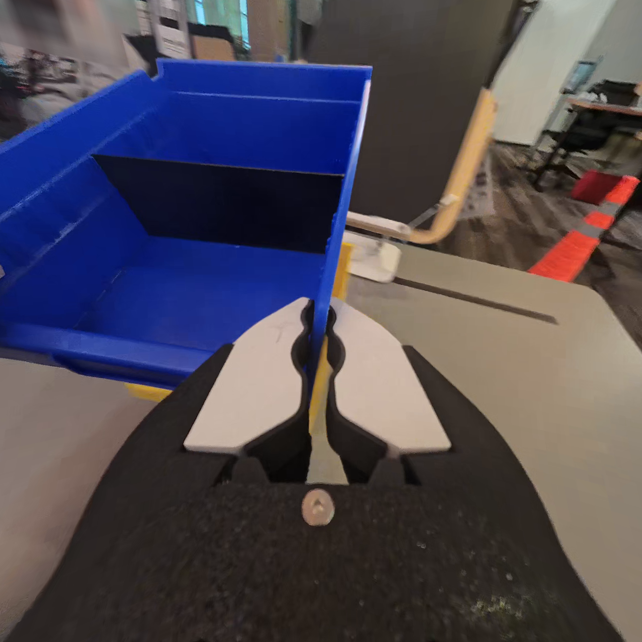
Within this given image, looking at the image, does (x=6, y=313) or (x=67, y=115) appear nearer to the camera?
(x=6, y=313)

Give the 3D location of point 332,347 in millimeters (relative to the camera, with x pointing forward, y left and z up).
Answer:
(102, -4, -10)

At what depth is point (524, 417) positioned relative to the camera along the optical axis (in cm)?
36.7

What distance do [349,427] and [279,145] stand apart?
0.323 metres

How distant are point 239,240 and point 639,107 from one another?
15.159ft

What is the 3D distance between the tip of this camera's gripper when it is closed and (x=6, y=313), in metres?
0.196

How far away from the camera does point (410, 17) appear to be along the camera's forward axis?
0.420m

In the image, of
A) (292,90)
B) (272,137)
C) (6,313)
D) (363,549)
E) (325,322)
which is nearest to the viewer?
(363,549)

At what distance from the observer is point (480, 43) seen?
40.2cm

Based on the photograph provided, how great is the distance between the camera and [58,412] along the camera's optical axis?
0.311 m

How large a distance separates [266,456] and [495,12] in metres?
0.651

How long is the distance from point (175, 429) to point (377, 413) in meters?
0.051

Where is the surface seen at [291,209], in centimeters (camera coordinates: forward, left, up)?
(21.7, 2.4, 9.0)

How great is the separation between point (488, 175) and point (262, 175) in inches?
93.03

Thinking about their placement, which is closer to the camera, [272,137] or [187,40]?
[272,137]

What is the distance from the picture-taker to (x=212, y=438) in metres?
0.065

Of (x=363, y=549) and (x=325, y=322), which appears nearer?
(x=363, y=549)

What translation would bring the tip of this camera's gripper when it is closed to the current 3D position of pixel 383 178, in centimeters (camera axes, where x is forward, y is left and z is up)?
(30.1, -10.3, 22.5)

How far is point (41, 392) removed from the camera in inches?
12.83

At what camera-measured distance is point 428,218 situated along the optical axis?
1.448 ft

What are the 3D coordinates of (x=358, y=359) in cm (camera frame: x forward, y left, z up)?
(8.9, -1.3, -1.3)

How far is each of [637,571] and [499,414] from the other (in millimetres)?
169

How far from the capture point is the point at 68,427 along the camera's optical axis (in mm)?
300

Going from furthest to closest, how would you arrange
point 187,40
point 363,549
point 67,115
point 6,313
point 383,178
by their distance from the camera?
point 187,40, point 383,178, point 67,115, point 6,313, point 363,549

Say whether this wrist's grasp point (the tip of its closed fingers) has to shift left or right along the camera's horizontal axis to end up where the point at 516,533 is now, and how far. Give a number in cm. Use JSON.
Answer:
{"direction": "right", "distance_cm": 3.7}

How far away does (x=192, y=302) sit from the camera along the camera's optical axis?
0.224m

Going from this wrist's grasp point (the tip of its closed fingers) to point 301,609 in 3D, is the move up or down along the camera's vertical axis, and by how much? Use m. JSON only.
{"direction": "down", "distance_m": 0.051}
